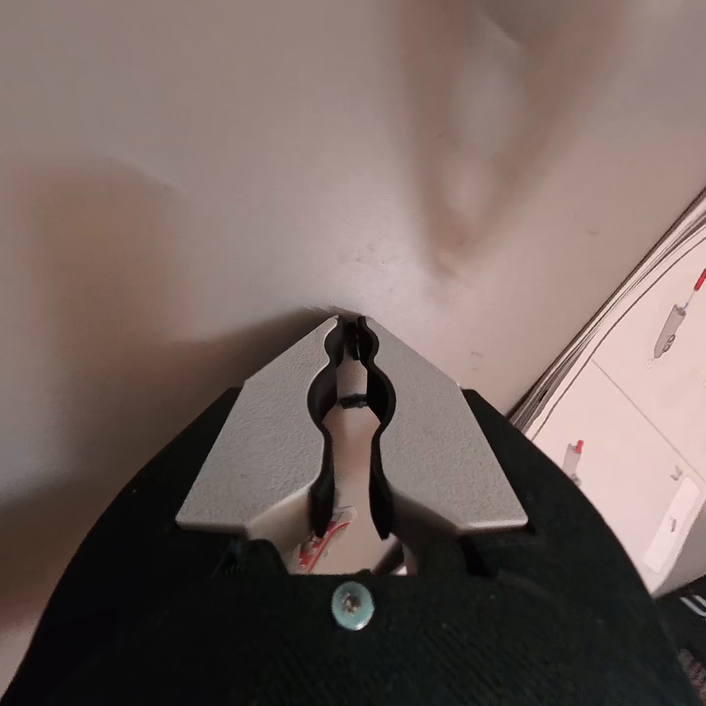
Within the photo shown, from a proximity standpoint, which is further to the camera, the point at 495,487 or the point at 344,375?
the point at 344,375

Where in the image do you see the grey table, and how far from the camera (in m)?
(200, 154), 0.132 m

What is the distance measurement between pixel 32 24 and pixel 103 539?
0.158 metres

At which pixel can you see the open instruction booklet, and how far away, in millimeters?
(667, 388), 189 millimeters

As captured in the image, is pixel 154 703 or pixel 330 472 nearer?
pixel 154 703

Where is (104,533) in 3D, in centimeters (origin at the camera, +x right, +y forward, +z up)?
(-4.2, 6.2, -3.1)

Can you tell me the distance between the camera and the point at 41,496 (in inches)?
5.98

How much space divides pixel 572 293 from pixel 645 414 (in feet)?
0.257

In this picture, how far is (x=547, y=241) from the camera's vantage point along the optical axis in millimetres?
162

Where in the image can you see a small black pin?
(351,339)

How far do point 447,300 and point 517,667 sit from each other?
0.134 metres

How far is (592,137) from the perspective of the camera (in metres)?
0.154

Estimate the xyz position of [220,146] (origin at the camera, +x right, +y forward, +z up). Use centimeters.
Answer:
(-4.8, 13.2, 7.6)

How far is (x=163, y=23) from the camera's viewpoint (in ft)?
0.396

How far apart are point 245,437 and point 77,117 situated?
12.9cm

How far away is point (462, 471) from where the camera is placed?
7.3cm

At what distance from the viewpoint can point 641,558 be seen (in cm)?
19.2

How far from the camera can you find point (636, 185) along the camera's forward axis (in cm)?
16.3

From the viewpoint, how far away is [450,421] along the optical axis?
85 mm

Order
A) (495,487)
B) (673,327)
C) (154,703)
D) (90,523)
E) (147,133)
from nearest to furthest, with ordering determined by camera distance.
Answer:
(154,703)
(495,487)
(147,133)
(90,523)
(673,327)
